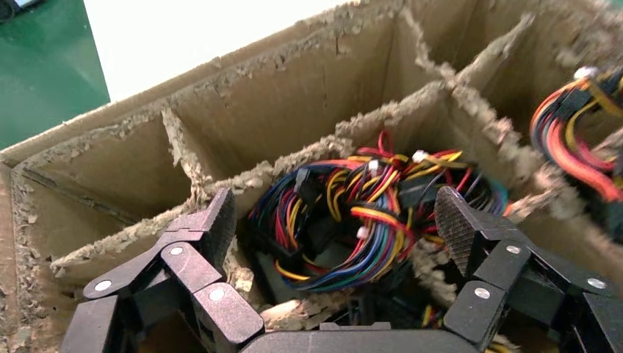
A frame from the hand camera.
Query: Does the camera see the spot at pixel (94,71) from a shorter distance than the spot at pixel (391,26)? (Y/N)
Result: N
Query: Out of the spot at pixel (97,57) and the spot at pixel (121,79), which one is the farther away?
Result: spot at pixel (97,57)
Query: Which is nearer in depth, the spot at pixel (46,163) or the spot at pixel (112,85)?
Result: spot at pixel (46,163)
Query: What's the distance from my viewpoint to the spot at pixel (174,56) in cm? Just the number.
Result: 60
